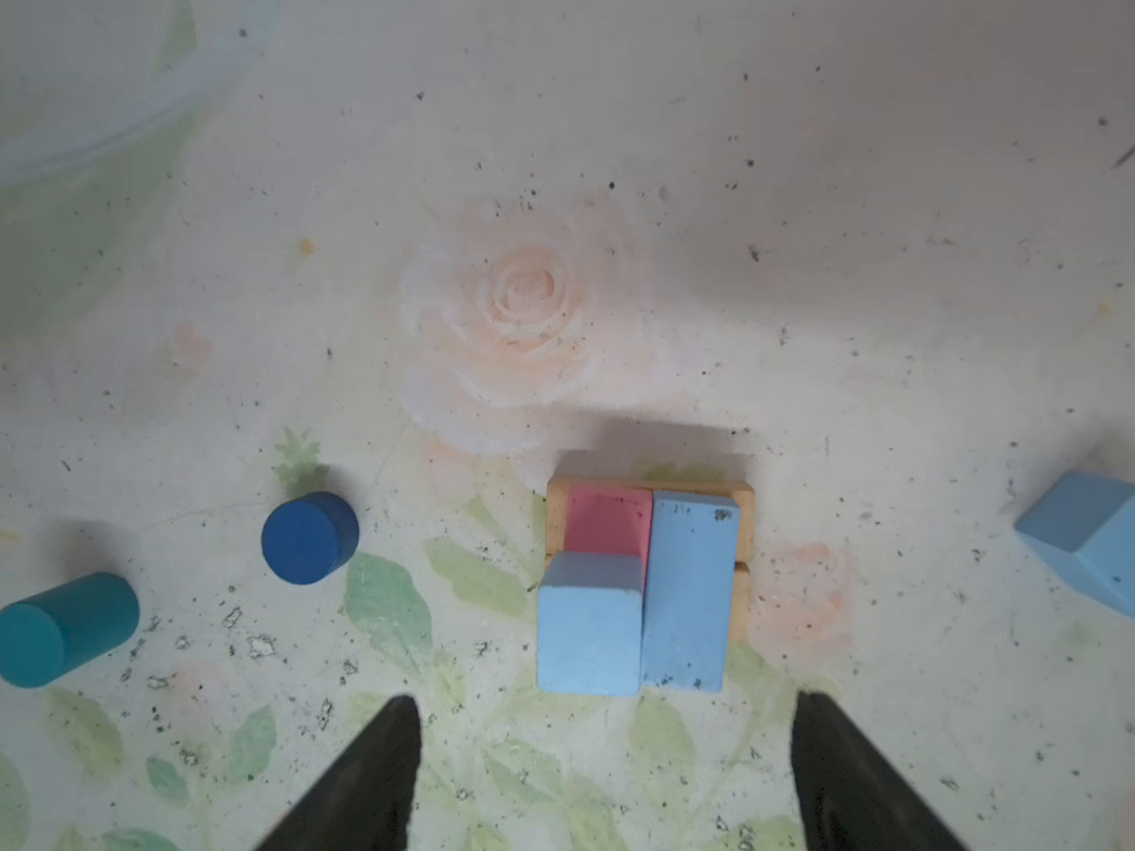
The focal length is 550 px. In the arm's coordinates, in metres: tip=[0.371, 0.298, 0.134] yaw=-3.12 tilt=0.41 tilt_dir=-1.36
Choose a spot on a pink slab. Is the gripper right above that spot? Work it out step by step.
Pink slab: pixel (609, 513)
Going straight down, the gripper lands at: (619, 580)
Gap right in the image ≈ -0.005 m
Gap up in the image ≈ 0.012 m
Image right, in the arm's axes = (cos(yaw), sin(yaw)) = (cos(-3.12), sin(-3.12)) = (-1.000, -0.022)
Image up, in the arm's axes = (-sin(yaw), cos(yaw)) = (0.022, -1.000)
Move = gap right × image right + gap up × image up = -0.005 × (-1.000, -0.022) + 0.012 × (0.022, -1.000) = (0.005, -0.012) m
New position = tip + move = (0.371, 0.298) + (0.005, -0.012) = (0.376, 0.286) m
Length of the move = √(0.005² + (-0.012)²) = 0.013 m
Lined up (within 0.02 m)? 0.013 < 0.02, so yes
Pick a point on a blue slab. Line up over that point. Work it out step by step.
Blue slab: pixel (691, 520)
Going straight down, the gripper lands at: (619, 580)
Gap right in the image ≈ 0.023 m
Gap up in the image ≈ 0.011 m
Image right, in the arm's axes = (cos(yaw), sin(yaw)) = (cos(-3.12), sin(-3.12)) = (-1.000, -0.022)
Image up, in the arm's axes = (-sin(yaw), cos(yaw)) = (0.022, -1.000)
Move = gap right × image right + gap up × image up = 0.023 × (-1.000, -0.022) + 0.011 × (0.022, -1.000) = (-0.023, -0.012) m
New position = tip + move = (0.371, 0.298) + (-0.023, -0.012) = (0.348, 0.286) m
Length of the move = √((-0.023)² + (-0.012)²) = 0.026 m
Already lined up (within 0.02 m)? 0.026 ≥ 0.02, so no
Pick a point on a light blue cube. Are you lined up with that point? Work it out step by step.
Light blue cube: pixel (1097, 527)
Going straight down, the gripper lands at: (619, 580)
Gap right in the image ≈ 0.152 m
Gap up in the image ≈ 0.010 m
Image right, in the arm's axes = (cos(yaw), sin(yaw)) = (cos(-3.12), sin(-3.12)) = (-1.000, -0.022)
Image up, in the arm's axes = (-sin(yaw), cos(yaw)) = (0.022, -1.000)
Move = gap right × image right + gap up × image up = 0.152 × (-1.000, -0.022) + 0.010 × (0.022, -1.000) = (-0.152, -0.013) m
New position = tip + move = (0.371, 0.298) + (-0.152, -0.013) = (0.219, 0.285) m
Length of the move = √((-0.152)² + (-0.013)²) = 0.153 m
Lined up (within 0.02 m)? 0.153 ≥ 0.02, so no
